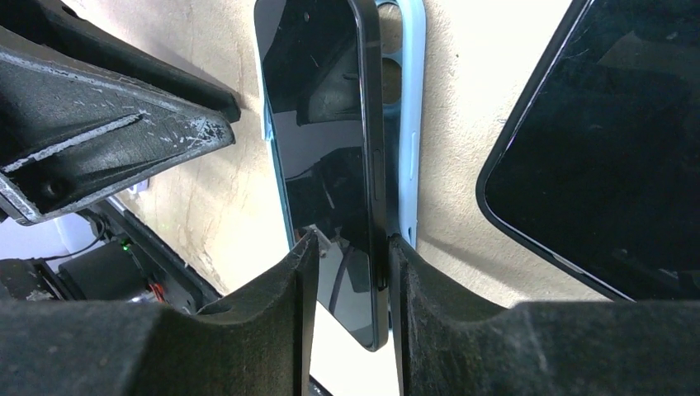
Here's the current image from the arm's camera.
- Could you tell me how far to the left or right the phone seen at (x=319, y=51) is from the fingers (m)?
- My estimate is 0.011 metres to the left.
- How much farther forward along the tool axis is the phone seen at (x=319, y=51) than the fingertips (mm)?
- 37 millimetres more.
